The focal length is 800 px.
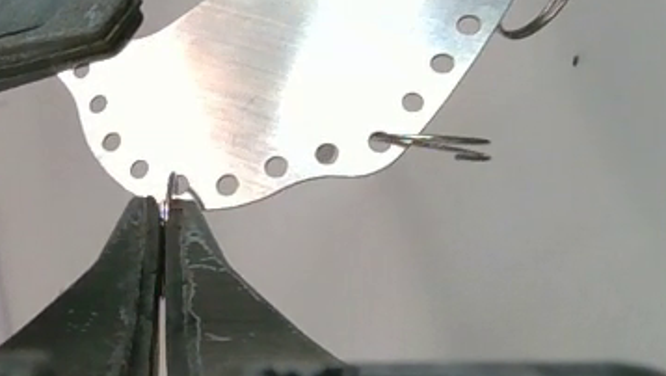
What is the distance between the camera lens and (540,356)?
382 millimetres

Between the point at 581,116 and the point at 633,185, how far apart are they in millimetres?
36

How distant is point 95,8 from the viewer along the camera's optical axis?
162mm

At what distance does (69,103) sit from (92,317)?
66.0 centimetres

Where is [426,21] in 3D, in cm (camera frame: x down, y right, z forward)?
(-3.2, 1.7, 15.8)

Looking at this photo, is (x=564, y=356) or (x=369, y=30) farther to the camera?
(x=564, y=356)

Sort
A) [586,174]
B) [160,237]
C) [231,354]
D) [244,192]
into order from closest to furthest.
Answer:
[231,354]
[160,237]
[244,192]
[586,174]

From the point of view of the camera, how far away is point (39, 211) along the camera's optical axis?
2.465 ft

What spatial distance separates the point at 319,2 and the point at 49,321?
0.315 feet

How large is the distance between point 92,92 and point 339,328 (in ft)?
1.064

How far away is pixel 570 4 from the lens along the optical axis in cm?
36.6

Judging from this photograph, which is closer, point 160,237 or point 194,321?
point 194,321

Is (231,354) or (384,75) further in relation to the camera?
(384,75)

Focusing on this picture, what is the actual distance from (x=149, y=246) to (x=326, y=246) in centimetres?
35.9

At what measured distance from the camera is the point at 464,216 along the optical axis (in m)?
0.406

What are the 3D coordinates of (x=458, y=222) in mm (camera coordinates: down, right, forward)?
(16, 58, 409)

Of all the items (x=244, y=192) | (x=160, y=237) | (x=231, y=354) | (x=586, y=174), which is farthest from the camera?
(x=586, y=174)

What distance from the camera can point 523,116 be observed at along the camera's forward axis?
0.383m

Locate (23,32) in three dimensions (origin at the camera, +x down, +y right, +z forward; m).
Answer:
(-0.033, -0.066, 0.162)

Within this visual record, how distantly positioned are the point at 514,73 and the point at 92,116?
26.3cm

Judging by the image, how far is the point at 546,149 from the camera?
37.6 centimetres

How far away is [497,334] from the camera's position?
396mm

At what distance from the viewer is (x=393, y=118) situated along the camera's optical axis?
0.153 metres
